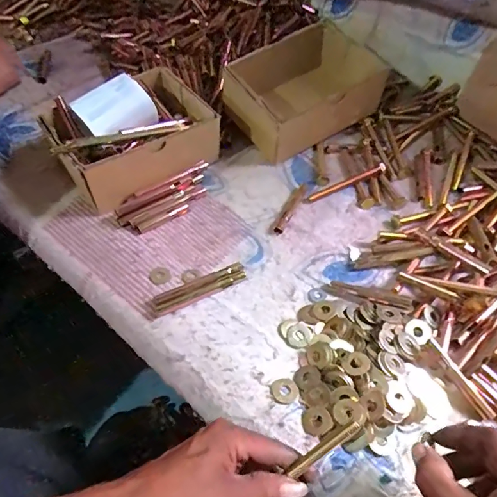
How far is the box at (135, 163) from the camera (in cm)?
52.3
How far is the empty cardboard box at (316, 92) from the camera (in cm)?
57.4
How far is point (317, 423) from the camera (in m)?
0.369
